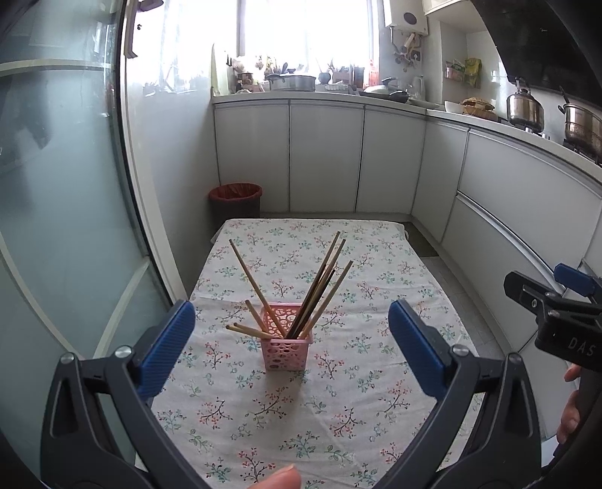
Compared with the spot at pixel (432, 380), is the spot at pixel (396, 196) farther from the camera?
Yes.
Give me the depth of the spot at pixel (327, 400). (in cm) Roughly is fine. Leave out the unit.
29
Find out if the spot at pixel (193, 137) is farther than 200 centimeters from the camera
No.
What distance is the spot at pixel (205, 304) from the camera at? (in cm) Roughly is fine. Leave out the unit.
46
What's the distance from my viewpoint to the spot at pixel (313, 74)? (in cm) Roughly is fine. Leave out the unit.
144
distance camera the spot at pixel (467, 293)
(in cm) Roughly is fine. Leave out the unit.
85
